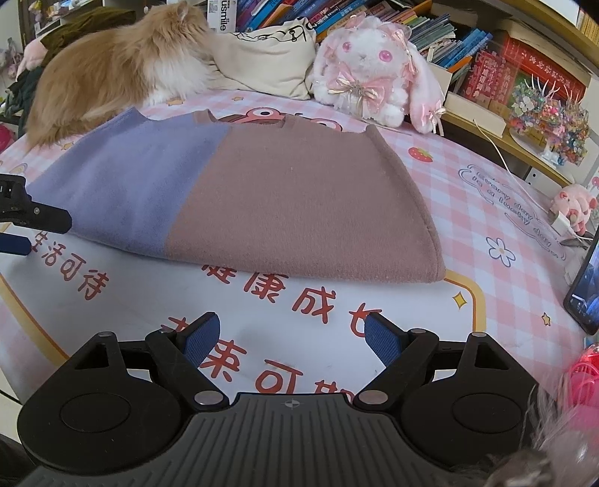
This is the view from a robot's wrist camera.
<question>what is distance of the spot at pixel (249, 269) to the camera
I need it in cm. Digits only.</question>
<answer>19.9</answer>
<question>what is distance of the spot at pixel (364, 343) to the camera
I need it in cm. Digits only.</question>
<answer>17.5</answer>
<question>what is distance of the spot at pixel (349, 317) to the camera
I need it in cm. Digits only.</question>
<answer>18.7</answer>
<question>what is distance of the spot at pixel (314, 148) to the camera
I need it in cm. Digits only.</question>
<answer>28.0</answer>
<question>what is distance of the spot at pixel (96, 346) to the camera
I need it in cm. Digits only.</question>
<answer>6.9</answer>
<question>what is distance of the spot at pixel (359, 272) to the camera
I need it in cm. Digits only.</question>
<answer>18.6</answer>
